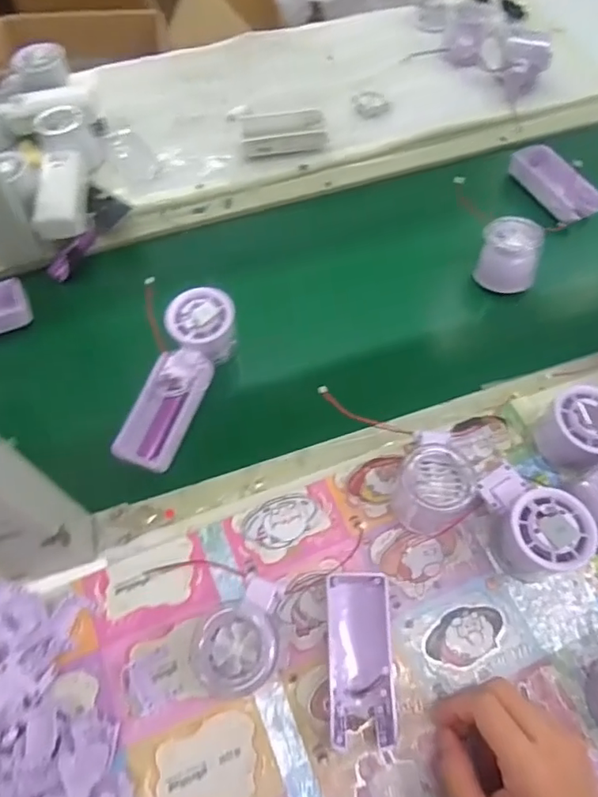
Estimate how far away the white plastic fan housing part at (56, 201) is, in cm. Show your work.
Endpoints: (61, 151), (58, 240)
Actual size ~ 9.7 cm
Size in the image = sqrt((61 - 58)**2 + (240 - 151)**2) = 89 px
Focal length ~ 550 px
Depth = focal length * actual size / size in the image = 550 * 9.7 / 89 = 59.9 cm
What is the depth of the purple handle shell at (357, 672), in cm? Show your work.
Endpoints: (374, 573), (378, 748)
Actual size ~ 12.3 cm
Size in the image = sqrt((378 - 374)**2 + (748 - 573)**2) = 175 px
Depth = focal length * actual size / size in the image = 550 * 12.3 / 175 = 38.7 cm
